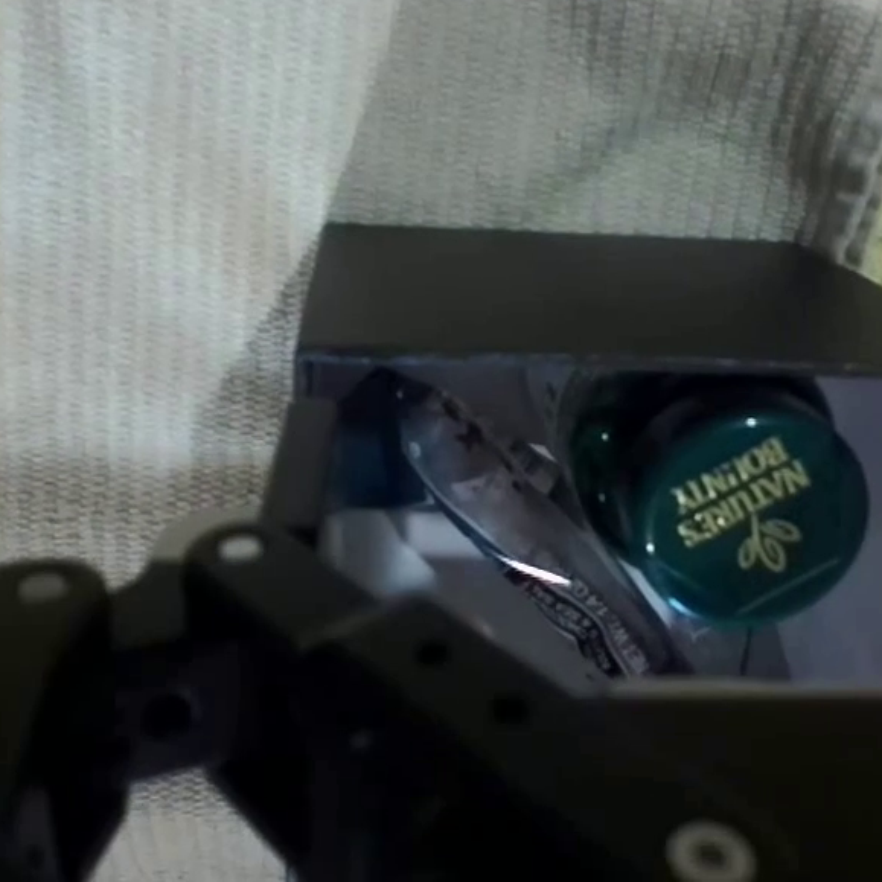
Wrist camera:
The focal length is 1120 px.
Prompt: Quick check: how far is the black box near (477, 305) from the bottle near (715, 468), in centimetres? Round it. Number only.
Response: 5

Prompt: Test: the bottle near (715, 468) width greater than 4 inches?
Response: no

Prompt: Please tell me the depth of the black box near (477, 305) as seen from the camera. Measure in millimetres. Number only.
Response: 205

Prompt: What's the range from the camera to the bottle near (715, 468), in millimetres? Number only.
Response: 179

